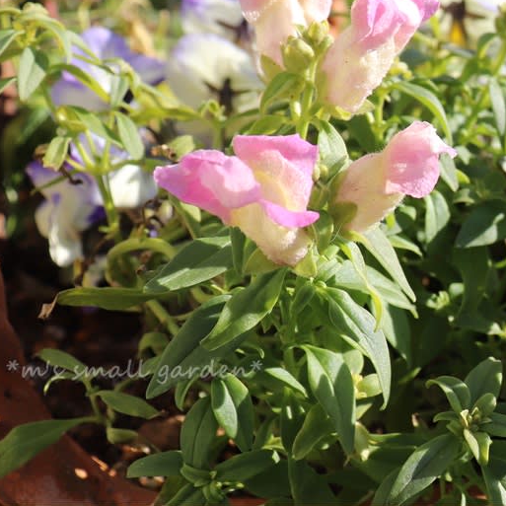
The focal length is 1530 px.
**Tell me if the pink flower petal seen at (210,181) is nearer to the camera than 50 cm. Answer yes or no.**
yes

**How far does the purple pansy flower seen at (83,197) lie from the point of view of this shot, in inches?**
Roughly 16.5 in from the viewpoint.

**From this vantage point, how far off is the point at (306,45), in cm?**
Looks like 32.6 cm.

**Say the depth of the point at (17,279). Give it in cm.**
It's 47.7 cm away.

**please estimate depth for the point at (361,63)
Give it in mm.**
I'd estimate 323 mm.

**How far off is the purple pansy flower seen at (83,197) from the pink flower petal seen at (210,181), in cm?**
13.3 cm

